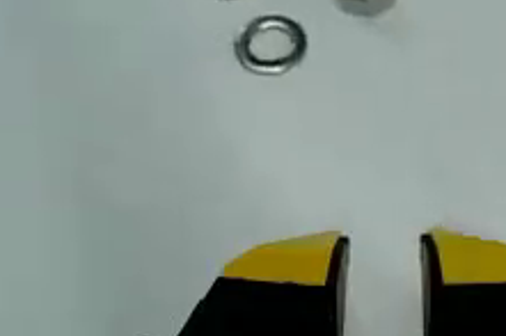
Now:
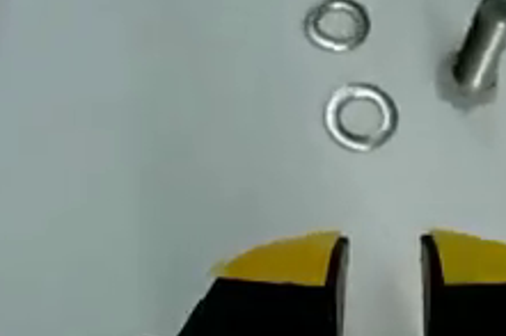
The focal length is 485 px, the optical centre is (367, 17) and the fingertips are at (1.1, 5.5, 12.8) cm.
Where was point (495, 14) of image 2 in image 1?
out of view
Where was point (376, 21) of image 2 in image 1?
out of view
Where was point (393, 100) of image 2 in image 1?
[298, 24]
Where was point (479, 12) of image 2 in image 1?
out of view
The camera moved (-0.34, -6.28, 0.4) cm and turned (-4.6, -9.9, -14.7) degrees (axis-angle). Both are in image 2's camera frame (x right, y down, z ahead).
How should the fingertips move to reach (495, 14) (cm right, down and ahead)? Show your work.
Match in image 1: out of view, so can't triangulate
Depth ≈ 19.7 cm
Right of the camera = (x - centre x) * depth / focal length = (495 - 367) * 19.7 / 485 = 5.2 cm
Down from the camera = (y - centre y) * depth / focal length = (14 - 17) * 19.7 / 485 = -0.1 cm
From the fingertips = (right, down, depth) - fingertips = (5.2, -0.1, 19.7) - (1.1, 5.5, 12.8) = (4.1, -5.6, 6.9) cm
Would the fingertips close on that exact spot? no
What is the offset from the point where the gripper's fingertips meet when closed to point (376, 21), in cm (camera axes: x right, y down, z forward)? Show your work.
Match in image 1: out of view, so can't triangulate
Depth ≈ 27.6 cm
Right of the camera = (x - centre x) * depth / focal length = (376 - 367) * 27.6 / 485 = 0.5 cm
Down from the camera = (y - centre y) * depth / focal length = (21 - 17) * 27.6 / 485 = 0.2 cm
From the fingertips = (right, down, depth) - fingertips = (0.5, 0.2, 27.6) - (1.1, 5.5, 12.8) = (-0.6, -5.3, 14.8) cm
Would the fingertips close on that exact spot? no
